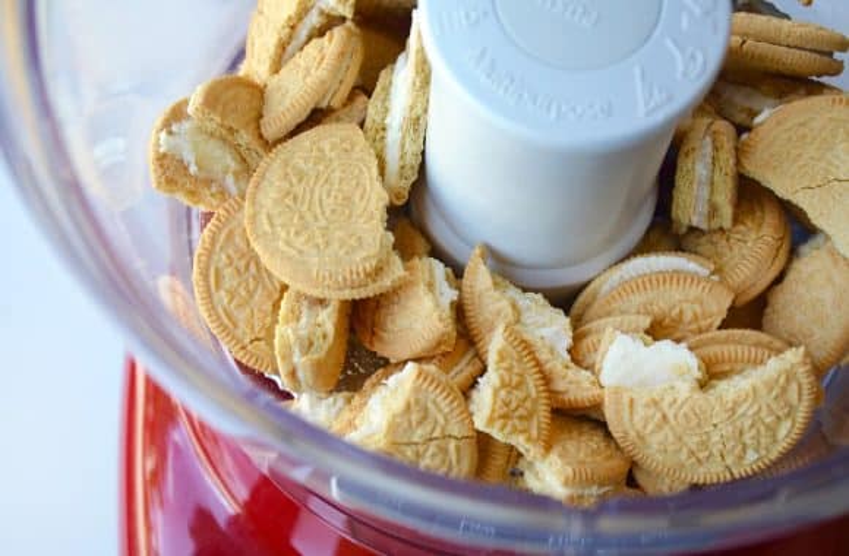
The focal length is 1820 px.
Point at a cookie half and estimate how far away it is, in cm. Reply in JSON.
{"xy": [716, 422], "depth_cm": 39.6}
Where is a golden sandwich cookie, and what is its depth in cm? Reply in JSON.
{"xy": [324, 215], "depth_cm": 41.0}
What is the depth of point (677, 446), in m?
0.397
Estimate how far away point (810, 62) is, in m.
0.430
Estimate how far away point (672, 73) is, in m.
0.383
